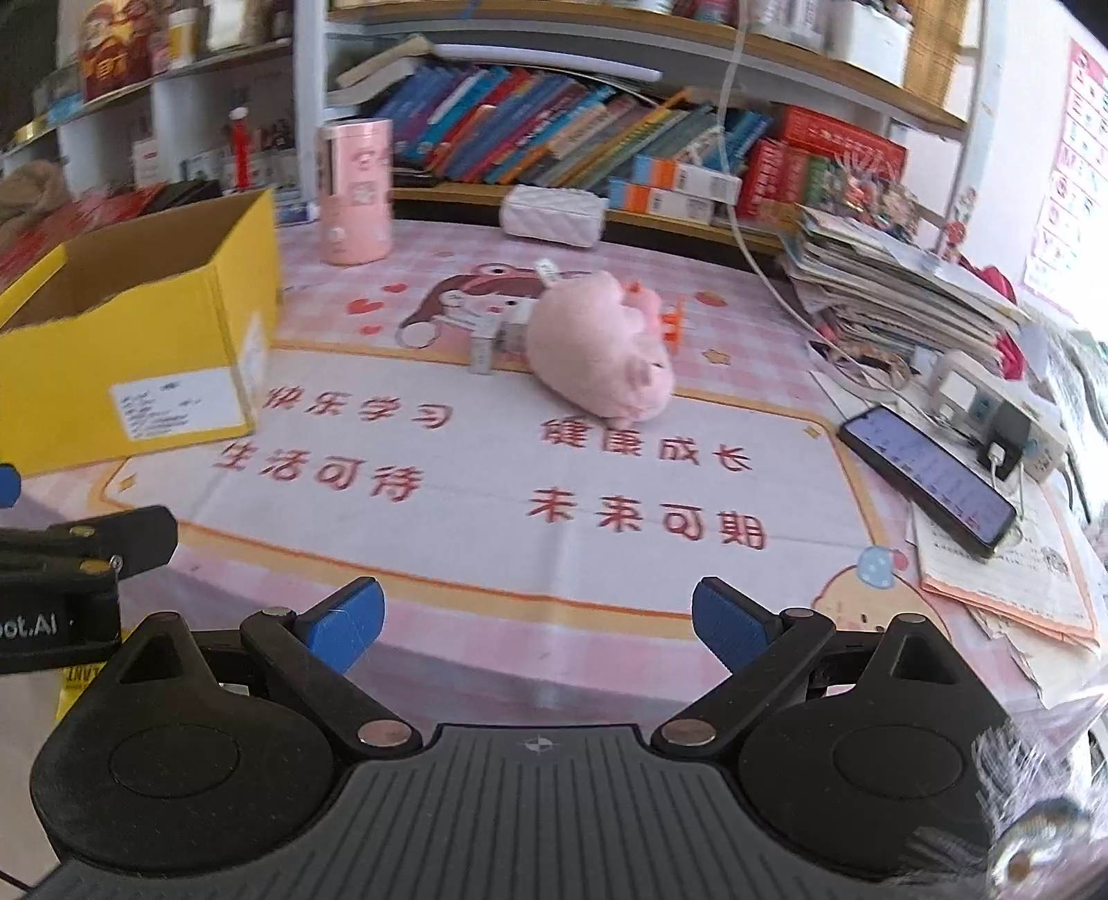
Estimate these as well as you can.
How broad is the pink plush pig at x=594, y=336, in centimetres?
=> About 8.7 centimetres.
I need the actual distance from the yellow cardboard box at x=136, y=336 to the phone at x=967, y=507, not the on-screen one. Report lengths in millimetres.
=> About 542 millimetres.
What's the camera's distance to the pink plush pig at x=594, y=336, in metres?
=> About 0.304 metres.
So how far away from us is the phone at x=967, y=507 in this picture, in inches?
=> About 10.6 inches.
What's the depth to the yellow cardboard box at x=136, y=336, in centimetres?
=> About 22.0 centimetres.
